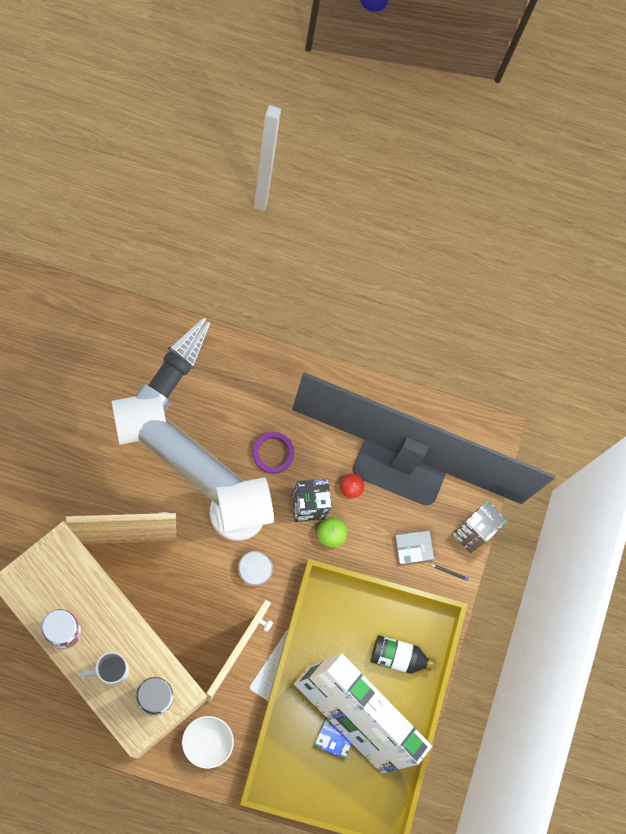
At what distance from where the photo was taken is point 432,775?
186.78 inches

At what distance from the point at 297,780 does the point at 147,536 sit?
685 millimetres

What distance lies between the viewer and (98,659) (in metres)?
3.63

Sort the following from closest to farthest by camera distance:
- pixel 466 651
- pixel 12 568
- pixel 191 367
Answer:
1. pixel 12 568
2. pixel 191 367
3. pixel 466 651

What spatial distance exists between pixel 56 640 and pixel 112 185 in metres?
1.93

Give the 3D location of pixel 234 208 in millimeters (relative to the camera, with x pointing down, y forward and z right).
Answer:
(-631, 5043, -238)

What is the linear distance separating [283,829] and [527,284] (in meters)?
1.77

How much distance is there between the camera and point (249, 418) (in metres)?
4.15

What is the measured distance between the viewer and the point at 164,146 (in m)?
5.07

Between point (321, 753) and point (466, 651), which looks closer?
point (321, 753)

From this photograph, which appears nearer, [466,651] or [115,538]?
[115,538]

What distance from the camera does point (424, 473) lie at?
4144 millimetres

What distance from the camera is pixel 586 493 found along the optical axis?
14.400 ft

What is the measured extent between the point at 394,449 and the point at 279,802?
890 millimetres

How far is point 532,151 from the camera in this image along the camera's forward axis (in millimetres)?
5153

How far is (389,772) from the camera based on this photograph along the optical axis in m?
4.00

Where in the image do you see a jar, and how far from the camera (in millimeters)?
[155,695], 3515 millimeters

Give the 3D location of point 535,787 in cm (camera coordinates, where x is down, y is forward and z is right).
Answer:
(85.9, 385.2, 51.6)
